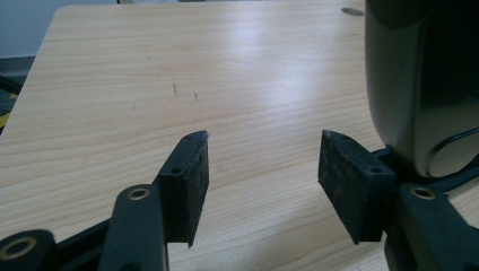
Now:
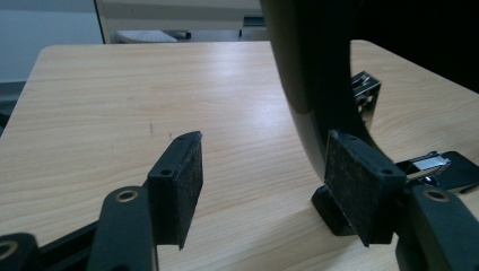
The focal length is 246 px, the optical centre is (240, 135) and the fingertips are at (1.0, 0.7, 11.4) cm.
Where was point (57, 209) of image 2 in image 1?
[78, 171]
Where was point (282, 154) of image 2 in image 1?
[323, 116]
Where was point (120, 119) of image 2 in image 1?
[141, 78]
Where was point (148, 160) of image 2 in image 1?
[172, 122]
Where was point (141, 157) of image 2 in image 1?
[165, 118]
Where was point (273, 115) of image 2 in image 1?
[309, 76]
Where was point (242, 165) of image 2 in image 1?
[277, 128]
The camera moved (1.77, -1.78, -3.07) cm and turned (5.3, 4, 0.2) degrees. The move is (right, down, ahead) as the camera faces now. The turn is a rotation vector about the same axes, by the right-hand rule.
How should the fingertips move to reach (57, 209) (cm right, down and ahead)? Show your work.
In image 1: (78, 171)
Lens distortion: small, but the point shifts too little to triangulate reliably
Depth ≈ 20.6 cm
Right of the camera ≈ -15.5 cm
Down from the camera ≈ 6.3 cm
From the fingertips = (right, down, depth) - fingertips = (-15.5, 6.3, 20.6) - (1.0, 0.7, 11.4) = (-16.5, 5.6, 9.2) cm
Would closing now pinch that exact spot? no
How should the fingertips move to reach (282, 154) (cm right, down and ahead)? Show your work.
In image 1: (323, 116)
Lens distortion: small
Corrected for the turn = (323, 116) rotated by (-5.3, -4, -0.2) degrees = (304, 139)
Shift in x = 304 - 282 = 22 px
Pixels from centre = 304 - 240 = 64 px
Depth = (focal length * move right - pixels from centre * move ahead) / shift = (246 * 1.77 - 64 * (-3.07)) / 22 = (435.42 - (-196.48)) / 22 = 631.9 / 22 = 28.7 cm
Right of the camera = (x - centre x) * depth / focal length = (282 - 240) * 28.7 / 246 = 4.9 cm
Down from the camera = (y - centre y) * depth / focal length = (154 - 135) * 28.7 / 246 = 2.2 cm
From the fingertips = (right, down, depth) - fingertips = (4.9, 2.2, 28.7) - (1.0, 0.7, 11.4) = (3.9, 1.5, 17.3) cm
Would closing now pinch that exact spot? no
